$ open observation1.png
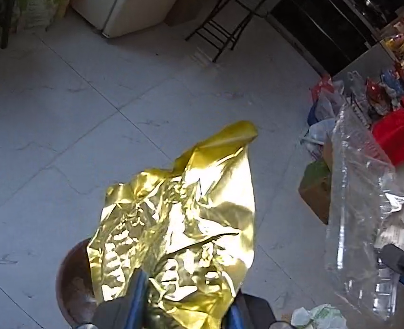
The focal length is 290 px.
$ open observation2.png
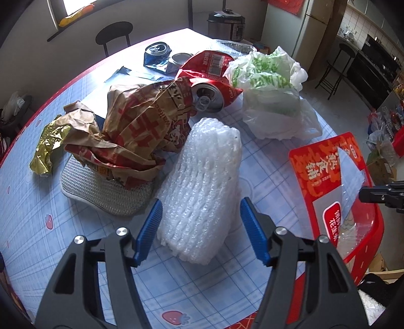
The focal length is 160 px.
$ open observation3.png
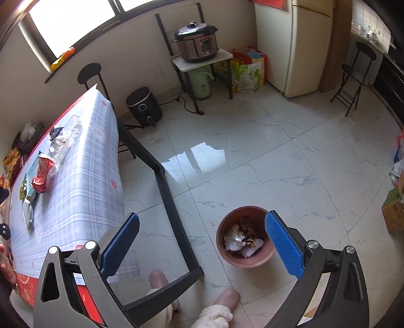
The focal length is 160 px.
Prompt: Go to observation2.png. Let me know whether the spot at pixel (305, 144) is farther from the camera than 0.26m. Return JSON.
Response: {"result": false}

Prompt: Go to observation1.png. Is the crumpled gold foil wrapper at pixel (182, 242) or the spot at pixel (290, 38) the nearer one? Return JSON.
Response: {"result": "crumpled gold foil wrapper at pixel (182, 242)"}

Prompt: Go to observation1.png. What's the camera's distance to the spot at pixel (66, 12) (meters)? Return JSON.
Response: {"result_m": 1.281}

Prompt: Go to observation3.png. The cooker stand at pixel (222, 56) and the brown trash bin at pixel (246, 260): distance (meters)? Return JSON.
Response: {"result_m": 1.219}

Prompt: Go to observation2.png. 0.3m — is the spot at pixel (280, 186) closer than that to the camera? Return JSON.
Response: {"result": true}

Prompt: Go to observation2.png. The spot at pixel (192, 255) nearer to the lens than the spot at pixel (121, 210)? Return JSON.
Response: {"result": true}

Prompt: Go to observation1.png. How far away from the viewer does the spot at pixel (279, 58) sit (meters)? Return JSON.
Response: {"result_m": 2.342}

